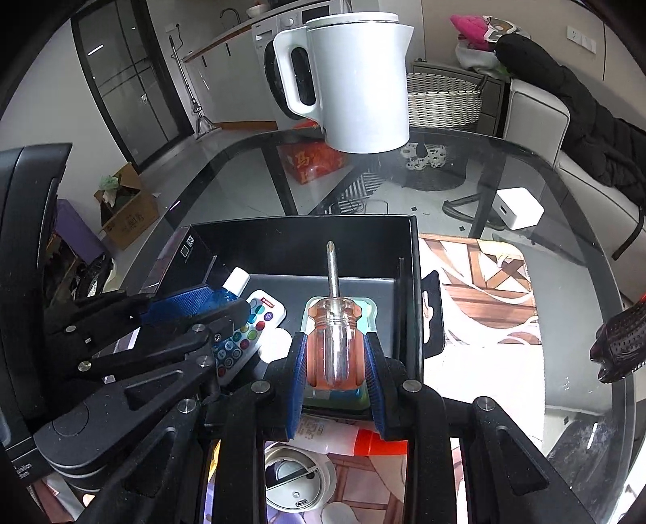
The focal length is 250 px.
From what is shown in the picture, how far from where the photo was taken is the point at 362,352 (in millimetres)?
115

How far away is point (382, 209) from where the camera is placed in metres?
0.27

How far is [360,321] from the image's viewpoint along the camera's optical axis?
16.6 centimetres

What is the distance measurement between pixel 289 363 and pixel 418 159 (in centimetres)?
33.6

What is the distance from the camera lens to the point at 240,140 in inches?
18.31

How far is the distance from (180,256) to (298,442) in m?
0.16

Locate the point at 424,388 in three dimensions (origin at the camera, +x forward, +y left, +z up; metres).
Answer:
(0.076, -0.031, -0.038)

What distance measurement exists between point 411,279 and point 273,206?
0.23 m

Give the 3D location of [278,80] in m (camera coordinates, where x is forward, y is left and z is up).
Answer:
(0.985, 0.301, 1.070)

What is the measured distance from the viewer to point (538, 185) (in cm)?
26.9

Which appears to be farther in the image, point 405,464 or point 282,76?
point 282,76

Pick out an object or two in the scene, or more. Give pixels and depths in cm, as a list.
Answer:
- orange cap (360, 441): 12.5 cm
- stubby screwdriver (333, 343): 11.3 cm
- round tin (299, 480): 11.7 cm
- white charger block (519, 208): 21.1 cm
- printed mat (485, 282): 19.2 cm
- white remote (246, 335): 18.6 cm

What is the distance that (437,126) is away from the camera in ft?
2.18

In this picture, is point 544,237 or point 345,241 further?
point 544,237

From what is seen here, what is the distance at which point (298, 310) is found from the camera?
0.20 m

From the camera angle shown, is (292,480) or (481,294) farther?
(481,294)

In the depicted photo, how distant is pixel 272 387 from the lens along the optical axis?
0.253 feet

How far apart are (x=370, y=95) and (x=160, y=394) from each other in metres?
0.37
